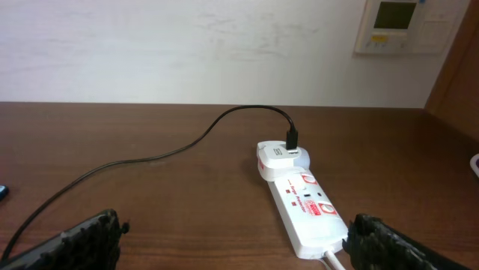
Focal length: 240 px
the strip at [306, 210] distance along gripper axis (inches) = 6.2
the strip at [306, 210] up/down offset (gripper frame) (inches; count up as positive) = -5.3
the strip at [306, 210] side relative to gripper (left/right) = right
